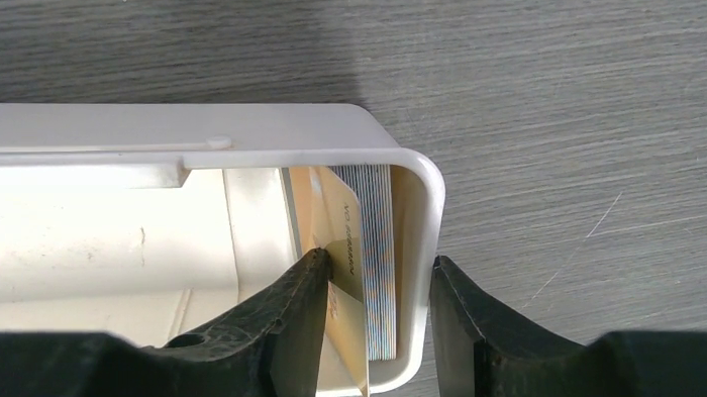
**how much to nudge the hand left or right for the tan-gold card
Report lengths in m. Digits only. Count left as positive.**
0.018

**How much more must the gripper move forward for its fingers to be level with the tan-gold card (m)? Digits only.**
0.014

